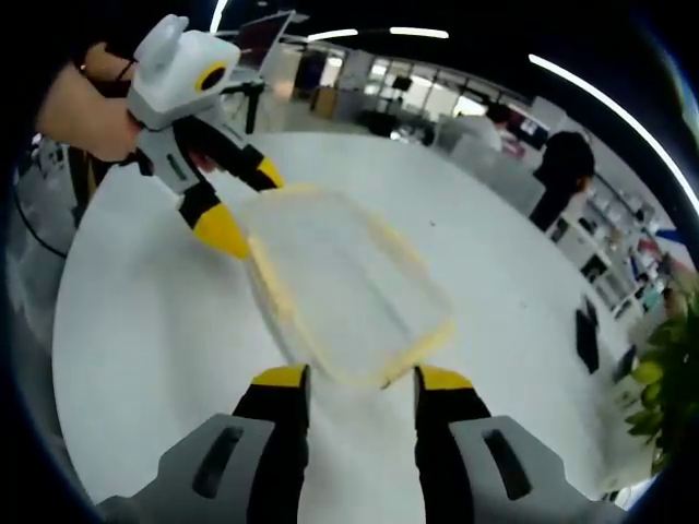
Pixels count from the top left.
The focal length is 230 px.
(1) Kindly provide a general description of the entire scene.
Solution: The view shows a white table in a large indoor space resembling an office, with bright strip lights overhead. Gripper jaws with yellow tips are in use over the table, and a hand is visible at the upper left. People can be seen in the background, and green leaves appear at the right.
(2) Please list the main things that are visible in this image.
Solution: Grippers, container, table, plant, people, ceiling lights
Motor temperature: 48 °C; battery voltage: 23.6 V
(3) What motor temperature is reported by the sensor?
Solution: 48 °C
(4) I need to know if the surface at (486, 261) is closer than 20 centimeters to the camera. Return a boolean.
Solution: false
(5) Can you tell me which is farther away, the surface at (236, 188) or the container @ (344, 283)?
Solution: the surface at (236, 188)
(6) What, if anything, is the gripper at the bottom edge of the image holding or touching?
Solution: Its yellow-tipped jaws are at the near edge of a translucent container with a yellowish rim, which they appear to be touching or about to grasp.
